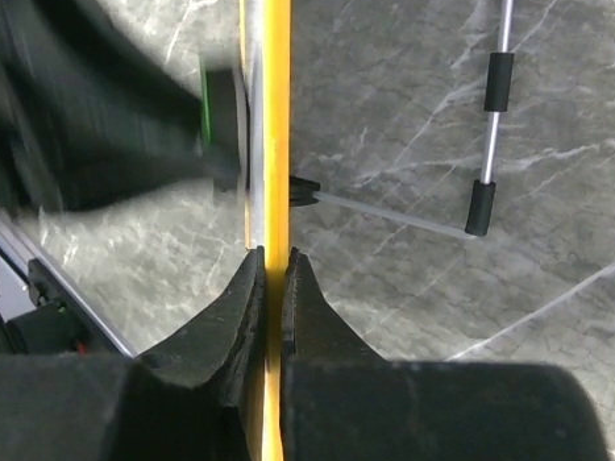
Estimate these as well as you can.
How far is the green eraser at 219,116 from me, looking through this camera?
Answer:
8.9 inches.
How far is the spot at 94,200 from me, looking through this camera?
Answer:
8.9 inches.
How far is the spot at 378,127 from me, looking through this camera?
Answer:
11.2 inches.
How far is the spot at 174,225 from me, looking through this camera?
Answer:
17.3 inches.
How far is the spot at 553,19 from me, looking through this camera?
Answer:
8.5 inches.
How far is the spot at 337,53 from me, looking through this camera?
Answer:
11.3 inches.
